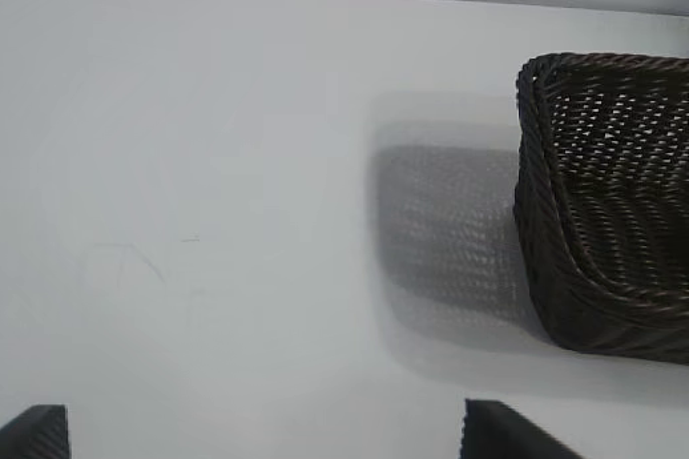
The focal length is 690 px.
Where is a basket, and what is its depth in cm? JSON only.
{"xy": [601, 193], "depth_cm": 49.4}
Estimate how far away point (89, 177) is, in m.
0.49
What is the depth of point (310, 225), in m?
0.47
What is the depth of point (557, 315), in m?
0.40
